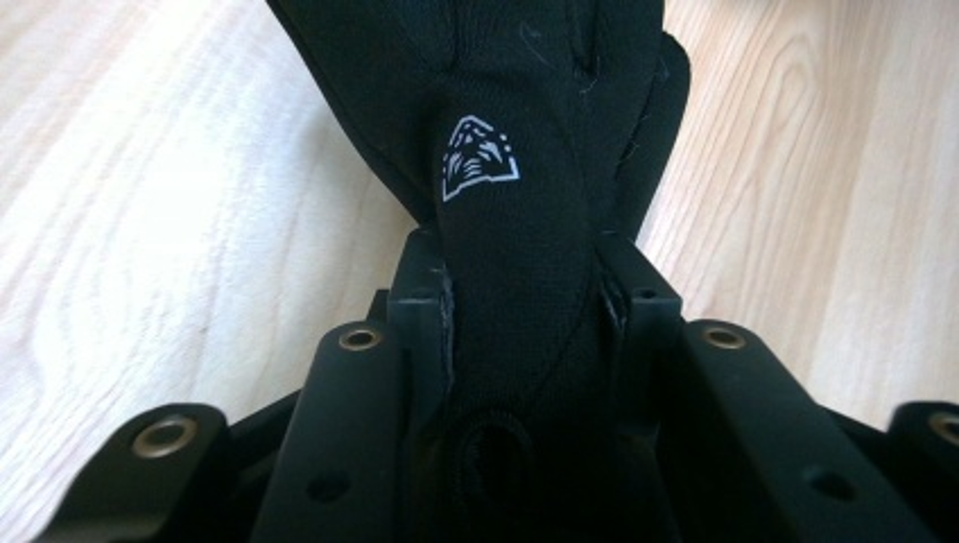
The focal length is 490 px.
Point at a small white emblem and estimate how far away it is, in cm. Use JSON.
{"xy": [478, 159], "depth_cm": 9.3}
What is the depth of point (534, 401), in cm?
8.4
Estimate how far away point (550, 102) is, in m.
0.098
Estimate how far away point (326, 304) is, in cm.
13.2
